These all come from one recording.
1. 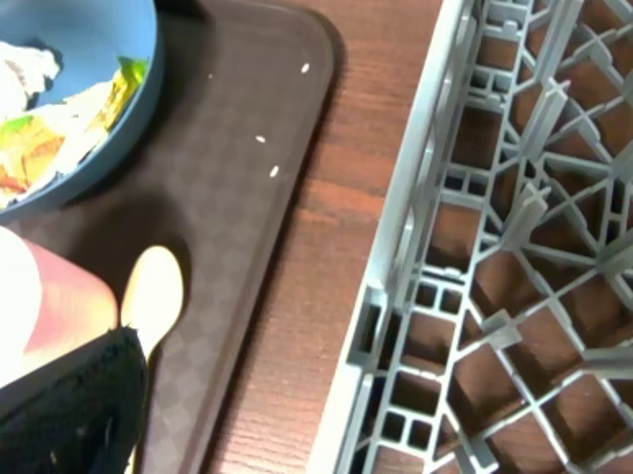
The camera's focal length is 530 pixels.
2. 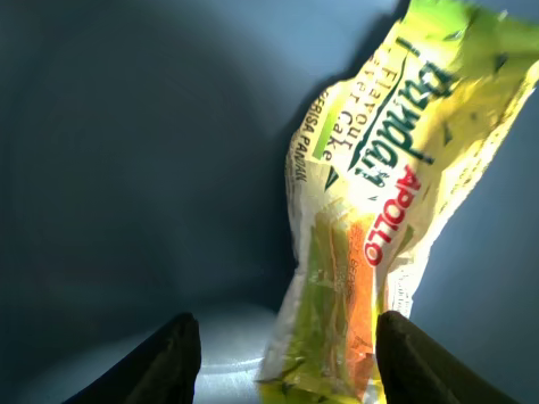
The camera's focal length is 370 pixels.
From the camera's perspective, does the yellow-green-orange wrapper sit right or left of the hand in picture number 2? right
